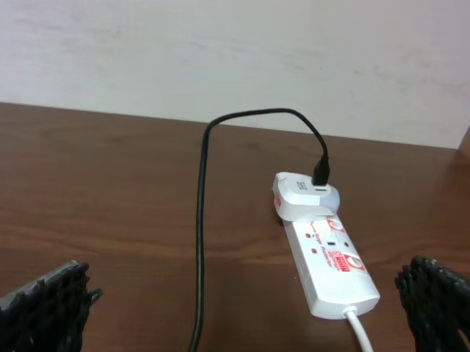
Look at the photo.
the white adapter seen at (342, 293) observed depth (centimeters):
28
